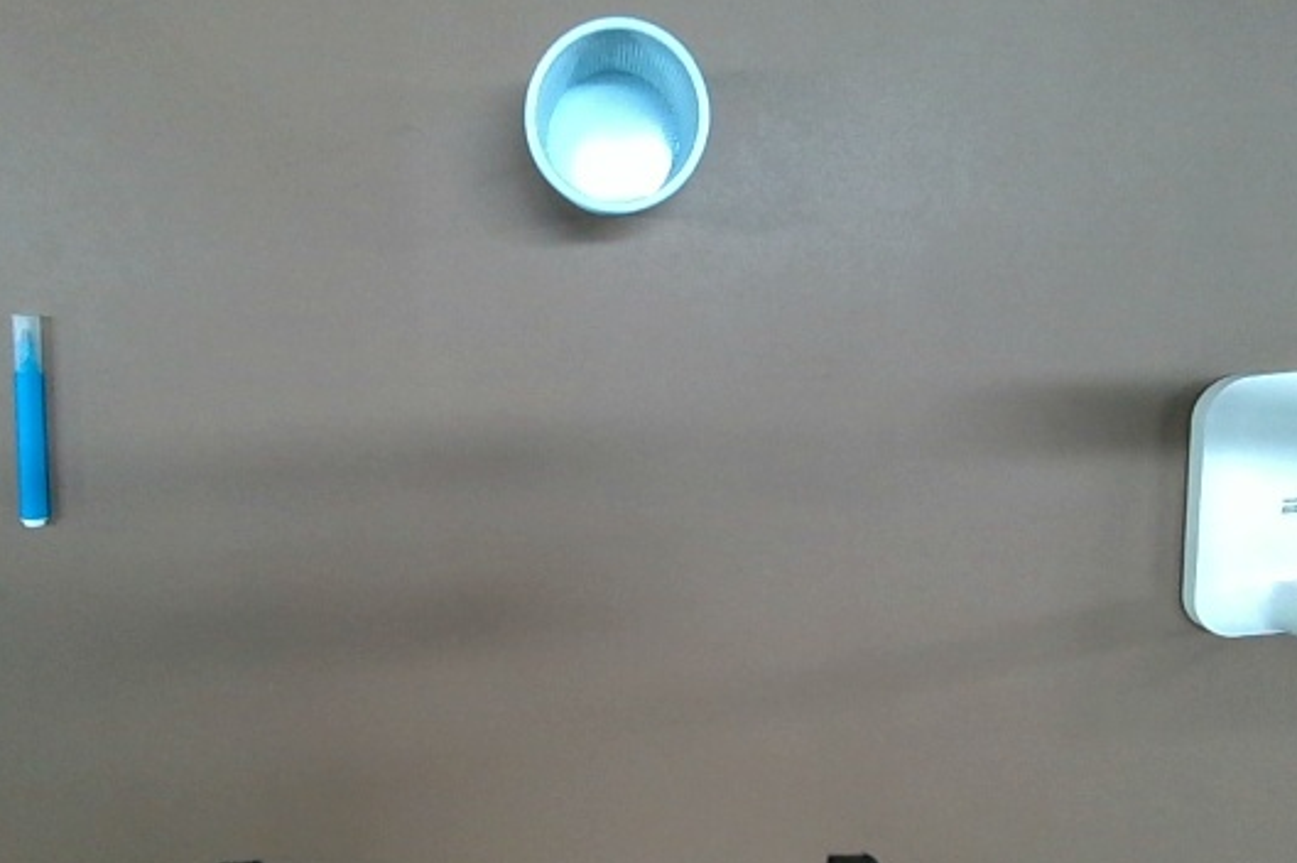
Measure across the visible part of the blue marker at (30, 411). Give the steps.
Real span: about 12.9 cm
Edge pixels: (28, 314), (34, 525)
Apparent span = sqrt((34 - 28)^2 + (525 - 314)^2) = 211 px
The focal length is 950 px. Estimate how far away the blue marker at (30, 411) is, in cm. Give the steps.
Depth = focal length * real span / apparent span = 950 * 12.9 / 211 = 58.1 cm
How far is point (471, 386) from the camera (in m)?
0.585
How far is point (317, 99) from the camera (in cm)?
54.4
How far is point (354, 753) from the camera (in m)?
0.643
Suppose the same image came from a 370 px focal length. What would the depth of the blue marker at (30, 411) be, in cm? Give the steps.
Depth = focal length * real span / apparent span = 370 * 12.9 / 211 = 22.6 cm
